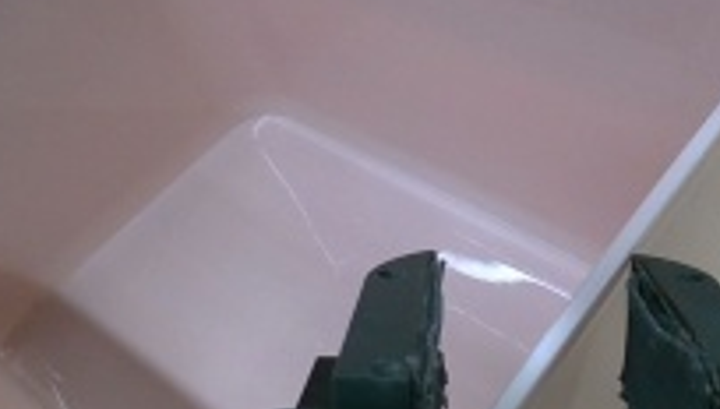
The spot at pixel (580, 111) has a depth from the camera of 209 millimeters.
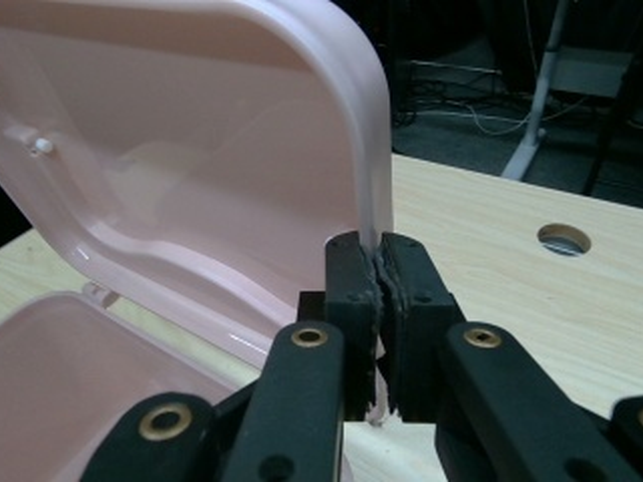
The spot at pixel (597, 75) has a depth from the camera of 1395 millimeters.
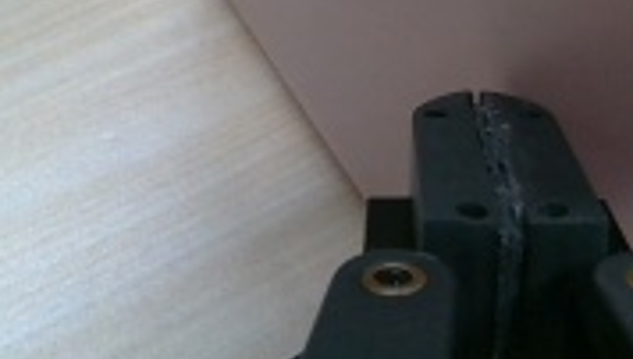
The spot at pixel (229, 314) has a depth from the camera of 165 millimeters.
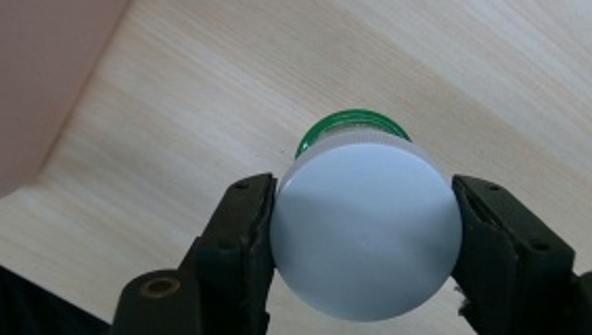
The spot at pixel (237, 86) has a depth from the camera of 202 millimeters.
